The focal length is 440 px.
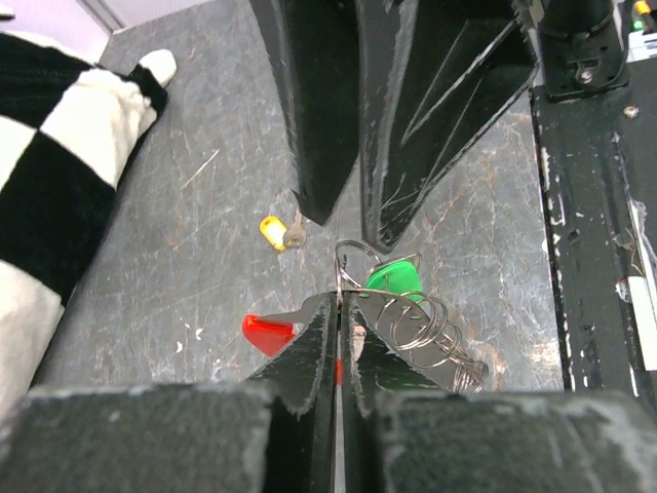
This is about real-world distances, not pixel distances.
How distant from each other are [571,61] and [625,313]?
25.2cm

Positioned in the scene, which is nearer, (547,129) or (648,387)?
(648,387)

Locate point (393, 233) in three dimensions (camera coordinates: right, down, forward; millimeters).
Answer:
(22, -4, 145)

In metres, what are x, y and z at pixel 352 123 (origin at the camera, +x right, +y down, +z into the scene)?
(0.009, -0.046, 0.168)

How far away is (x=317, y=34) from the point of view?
0.145 metres

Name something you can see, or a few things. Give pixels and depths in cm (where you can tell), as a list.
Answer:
- keyring (422, 330)
- grey worktop (191, 206): 54.1 cm
- yellow-headed key (273, 230): 46.9 cm
- green-headed key (394, 277)

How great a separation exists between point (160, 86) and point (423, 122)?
630 mm

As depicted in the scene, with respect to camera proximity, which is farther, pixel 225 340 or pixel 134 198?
pixel 134 198

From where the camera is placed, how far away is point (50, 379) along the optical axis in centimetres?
49.8

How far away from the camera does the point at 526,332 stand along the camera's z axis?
33.5cm

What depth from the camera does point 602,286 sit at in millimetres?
328

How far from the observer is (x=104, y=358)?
48.3 centimetres

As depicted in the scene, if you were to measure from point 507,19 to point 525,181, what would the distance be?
11.54 inches

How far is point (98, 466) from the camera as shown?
0.031 meters

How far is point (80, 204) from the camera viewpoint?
1.731 feet

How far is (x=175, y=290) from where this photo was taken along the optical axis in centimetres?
49.0

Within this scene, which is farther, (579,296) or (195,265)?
(195,265)

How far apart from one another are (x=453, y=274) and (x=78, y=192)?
0.433 meters
